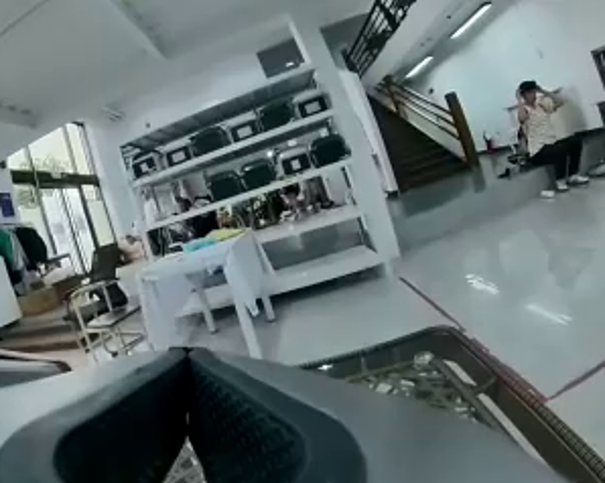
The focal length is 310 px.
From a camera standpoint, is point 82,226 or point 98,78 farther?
point 82,226

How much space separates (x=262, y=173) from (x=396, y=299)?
58.75 inches

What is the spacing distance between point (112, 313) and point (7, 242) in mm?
3077

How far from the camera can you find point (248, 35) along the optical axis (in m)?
2.958

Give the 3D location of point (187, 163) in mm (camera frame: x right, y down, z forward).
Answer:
(-1008, -705, 2575)

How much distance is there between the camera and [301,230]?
272.4 centimetres

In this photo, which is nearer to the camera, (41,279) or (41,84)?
(41,84)

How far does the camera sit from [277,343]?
2.219 m

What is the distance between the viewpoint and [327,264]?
3.021 meters

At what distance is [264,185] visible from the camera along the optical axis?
106.27 inches

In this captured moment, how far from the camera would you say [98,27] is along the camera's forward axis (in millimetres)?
1941

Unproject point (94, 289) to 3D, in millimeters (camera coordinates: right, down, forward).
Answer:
(-1718, 467, 2206)

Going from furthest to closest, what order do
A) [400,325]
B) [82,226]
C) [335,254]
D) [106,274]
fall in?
[82,226] → [335,254] → [106,274] → [400,325]

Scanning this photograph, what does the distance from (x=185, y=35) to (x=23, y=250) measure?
167.32 inches

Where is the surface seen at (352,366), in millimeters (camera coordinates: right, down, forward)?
(94, 217, 556)

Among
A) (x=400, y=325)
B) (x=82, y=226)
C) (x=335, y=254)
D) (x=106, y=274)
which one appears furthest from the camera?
(x=82, y=226)

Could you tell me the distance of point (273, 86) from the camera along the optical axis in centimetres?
254.1

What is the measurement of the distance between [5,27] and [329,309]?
356.5 centimetres

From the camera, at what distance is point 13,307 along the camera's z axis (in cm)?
320.2

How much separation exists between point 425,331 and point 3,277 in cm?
517.0

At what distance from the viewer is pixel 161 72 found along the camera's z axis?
281.9cm

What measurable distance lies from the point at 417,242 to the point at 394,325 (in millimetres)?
1580

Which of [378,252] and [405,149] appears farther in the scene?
[405,149]
